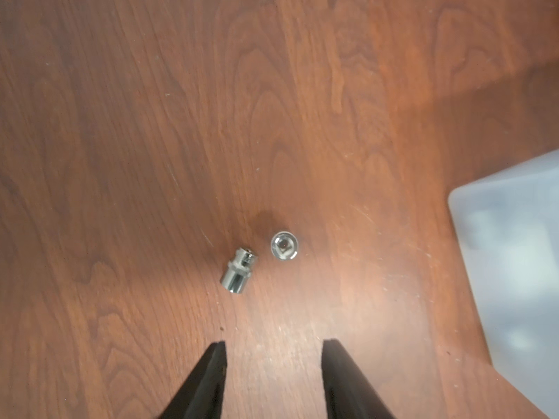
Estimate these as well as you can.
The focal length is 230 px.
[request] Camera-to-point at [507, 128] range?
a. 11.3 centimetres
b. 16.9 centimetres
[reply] b. 16.9 centimetres
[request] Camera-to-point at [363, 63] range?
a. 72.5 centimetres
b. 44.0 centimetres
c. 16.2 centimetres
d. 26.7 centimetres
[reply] c. 16.2 centimetres
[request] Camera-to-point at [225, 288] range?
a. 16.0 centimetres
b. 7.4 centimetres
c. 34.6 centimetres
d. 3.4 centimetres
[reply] a. 16.0 centimetres
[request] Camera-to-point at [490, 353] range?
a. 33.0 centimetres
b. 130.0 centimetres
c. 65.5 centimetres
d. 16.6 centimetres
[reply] d. 16.6 centimetres
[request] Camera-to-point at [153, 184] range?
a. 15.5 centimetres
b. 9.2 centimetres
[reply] a. 15.5 centimetres
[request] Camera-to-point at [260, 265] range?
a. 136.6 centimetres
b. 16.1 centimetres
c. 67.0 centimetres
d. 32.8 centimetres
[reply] b. 16.1 centimetres
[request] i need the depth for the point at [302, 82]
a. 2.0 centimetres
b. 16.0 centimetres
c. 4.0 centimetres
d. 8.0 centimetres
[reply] b. 16.0 centimetres
